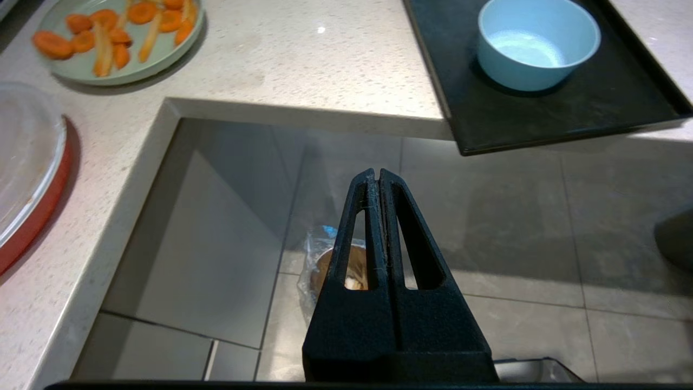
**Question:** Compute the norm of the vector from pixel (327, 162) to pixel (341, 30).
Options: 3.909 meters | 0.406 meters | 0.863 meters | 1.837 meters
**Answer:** 0.863 meters

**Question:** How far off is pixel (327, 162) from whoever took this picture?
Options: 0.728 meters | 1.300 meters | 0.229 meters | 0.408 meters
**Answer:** 1.300 meters

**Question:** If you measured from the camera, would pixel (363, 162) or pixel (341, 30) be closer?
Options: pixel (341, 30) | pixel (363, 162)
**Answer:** pixel (341, 30)

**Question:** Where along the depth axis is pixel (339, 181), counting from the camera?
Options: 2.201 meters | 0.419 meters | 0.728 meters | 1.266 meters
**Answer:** 1.266 meters

